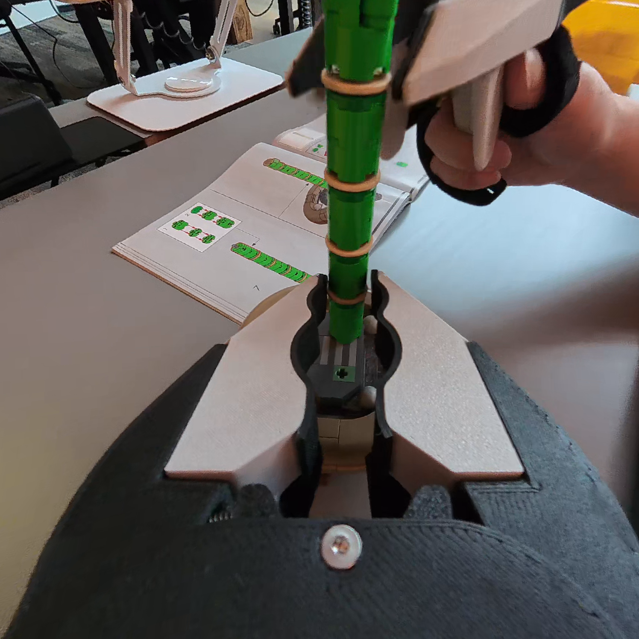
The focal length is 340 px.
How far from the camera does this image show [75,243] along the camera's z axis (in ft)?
0.990

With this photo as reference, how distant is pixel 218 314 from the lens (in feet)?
0.823

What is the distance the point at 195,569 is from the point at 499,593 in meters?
0.041

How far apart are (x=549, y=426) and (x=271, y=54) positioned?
709 mm

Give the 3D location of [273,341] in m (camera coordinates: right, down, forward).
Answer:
(-0.012, 0.006, 0.098)

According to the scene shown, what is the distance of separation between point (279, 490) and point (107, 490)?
0.032 meters

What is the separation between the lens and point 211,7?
6.399 ft

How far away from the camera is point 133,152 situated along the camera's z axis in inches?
16.02

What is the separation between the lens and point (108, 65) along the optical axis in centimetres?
162.9

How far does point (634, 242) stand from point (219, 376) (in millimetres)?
362

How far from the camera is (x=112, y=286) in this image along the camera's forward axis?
270 mm

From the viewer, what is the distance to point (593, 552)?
5.0 centimetres

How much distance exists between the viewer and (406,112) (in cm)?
15.3

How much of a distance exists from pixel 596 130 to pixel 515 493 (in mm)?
228

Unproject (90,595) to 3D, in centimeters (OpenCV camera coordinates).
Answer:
(-3.2, 3.9, 5.4)

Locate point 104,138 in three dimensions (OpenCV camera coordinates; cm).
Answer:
(-24.1, -20.8, 41.0)

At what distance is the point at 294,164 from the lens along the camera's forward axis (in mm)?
344

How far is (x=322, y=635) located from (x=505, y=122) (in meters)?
0.173
